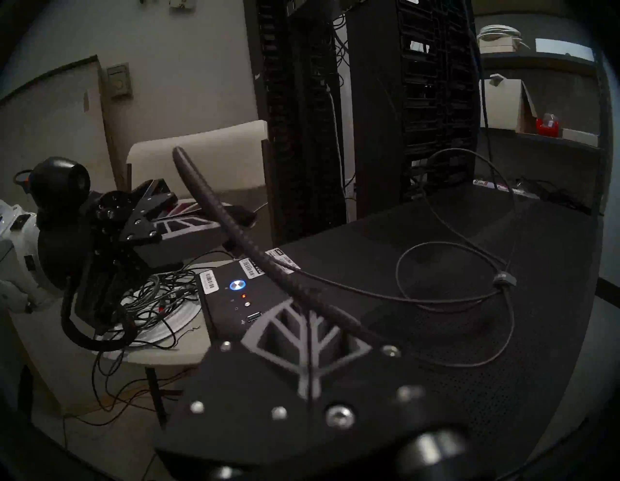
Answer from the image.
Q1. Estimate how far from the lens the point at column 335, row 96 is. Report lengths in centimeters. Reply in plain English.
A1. The point at column 335, row 96 has a depth from the camera of 105.6 cm.

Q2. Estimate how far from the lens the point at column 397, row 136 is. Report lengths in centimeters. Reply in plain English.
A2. The point at column 397, row 136 has a depth from the camera of 42.4 cm.

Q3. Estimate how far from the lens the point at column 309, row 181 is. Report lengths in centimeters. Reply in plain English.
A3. The point at column 309, row 181 has a depth from the camera of 107.8 cm.

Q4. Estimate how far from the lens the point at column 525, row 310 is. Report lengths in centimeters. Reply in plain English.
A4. The point at column 525, row 310 has a depth from the camera of 17.5 cm.

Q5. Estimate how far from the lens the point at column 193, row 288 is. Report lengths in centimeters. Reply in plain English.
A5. The point at column 193, row 288 has a depth from the camera of 61.0 cm.

